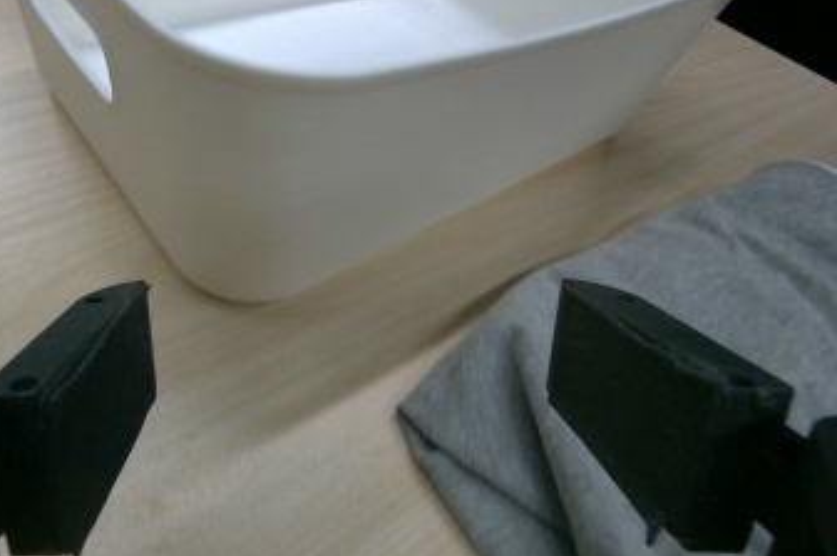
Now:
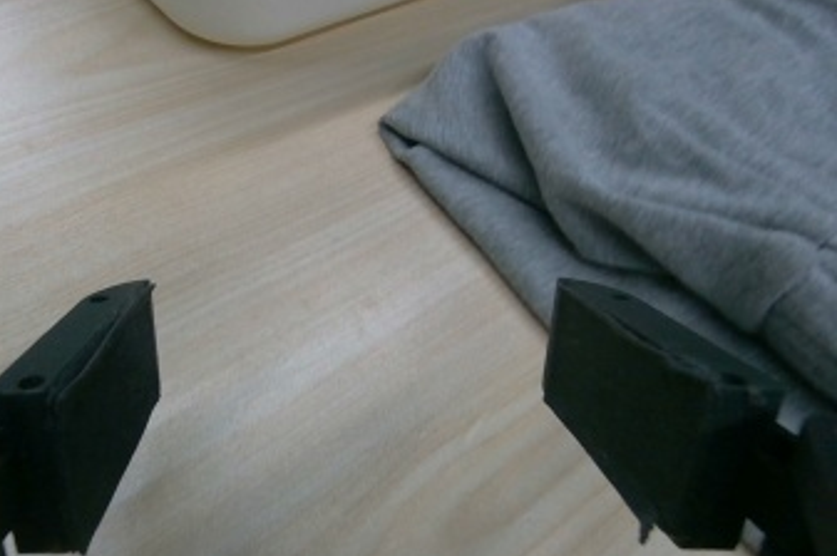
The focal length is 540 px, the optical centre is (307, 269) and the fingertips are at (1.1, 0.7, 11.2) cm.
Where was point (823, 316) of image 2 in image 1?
out of view
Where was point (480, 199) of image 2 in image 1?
[507, 531]
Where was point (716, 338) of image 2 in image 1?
out of view
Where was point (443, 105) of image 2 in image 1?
[467, 408]
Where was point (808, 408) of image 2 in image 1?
out of view
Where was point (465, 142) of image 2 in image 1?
[490, 458]
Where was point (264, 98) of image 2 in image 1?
[274, 370]
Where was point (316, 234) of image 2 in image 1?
out of view
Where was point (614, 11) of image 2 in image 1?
[639, 269]
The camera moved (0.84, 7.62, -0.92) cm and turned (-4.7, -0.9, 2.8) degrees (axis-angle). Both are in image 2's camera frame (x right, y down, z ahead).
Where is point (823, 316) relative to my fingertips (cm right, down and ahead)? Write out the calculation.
In image 1: out of view, so can't triangulate
Estimated depth ≈ 11.8 cm
Right of the camera = (x − centre x) × depth ÷ focal length = (823 − 307) × 11.8 ÷ 540 = 11.3 cm
Down from the camera = (y − centre y) × depth ÷ focal length = (316 − 269) × 11.8 ÷ 540 = 1.0 cm
From the fingertips = (right, down, depth) − fingertips = (11.3, 1.0, 11.8) − (1.1, 0.7, 11.2) = (10.2, 0.3, 0.6) cm
Between the fingers? no
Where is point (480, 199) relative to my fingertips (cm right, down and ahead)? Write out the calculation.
In image 1: (507, 531)
Lens distortion: small
With the camera's turn undone = (507, 531) rotated by (4.7, 0.9, -2.8) degrees = (521, 470)
Disparity in y = 470 − 199 = 271 px
Pixels from centre = 470 − 269 = 201 px
Depth = (focal length × move down − pixels from centre × move ahead) ÷ disparity = (540 × 7.62 − 201 × (-0.92)) ÷ 271 = (4114.8 − (-184.92)) ÷ 271 = 4299.72 ÷ 271 = 15.9 cm
Right of the camera = (x − centre x) × depth ÷ focal length = (480 − 307) × 15.9 ÷ 540 = 5.1 cm
Down from the camera = (y − centre y) × depth ÷ focal length = (199 − 269) × 15.9 ÷ 540 = -2.1 cm
From the fingertips = (right, down, depth) − fingertips = (5.1, -2.1, 15.9) − (1.1, 0.7, 11.2) = (4.0, -2.8, 4.7) cm
Between the fingers? no
